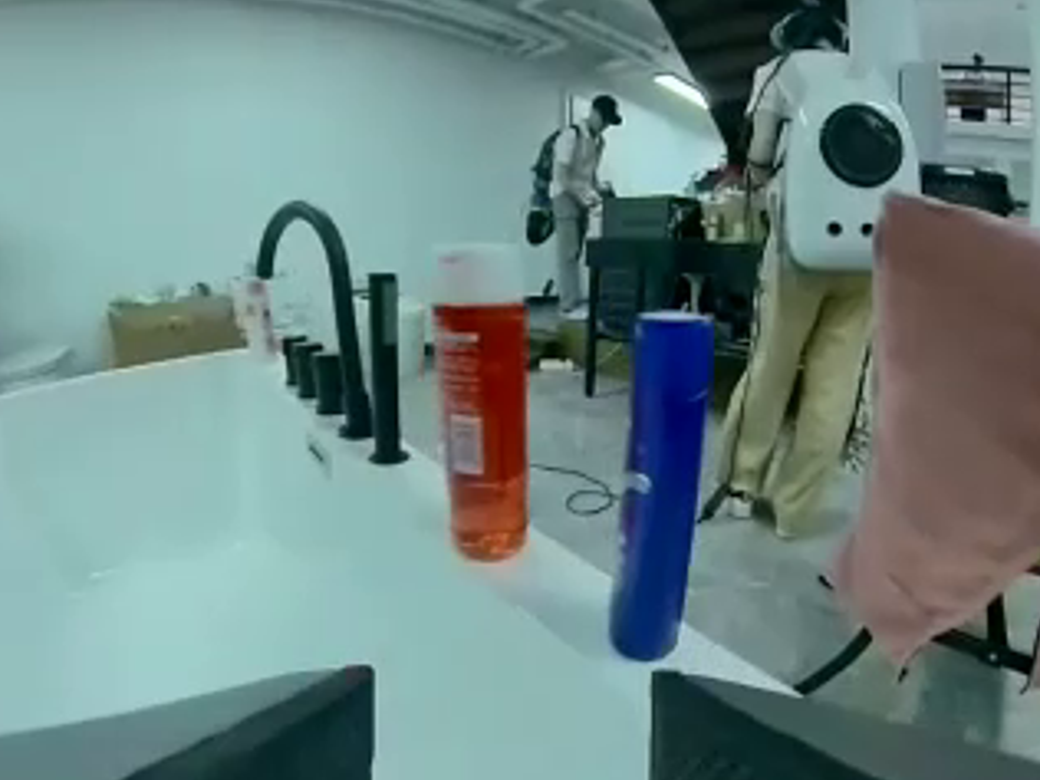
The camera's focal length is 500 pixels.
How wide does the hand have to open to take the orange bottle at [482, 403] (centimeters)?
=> 5.7
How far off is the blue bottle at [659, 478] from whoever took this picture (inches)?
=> 8.7
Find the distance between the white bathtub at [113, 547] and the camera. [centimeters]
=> 96.5
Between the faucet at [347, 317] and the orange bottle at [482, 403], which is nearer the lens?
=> orange bottle
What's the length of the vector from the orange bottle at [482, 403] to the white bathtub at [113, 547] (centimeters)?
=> 116.1
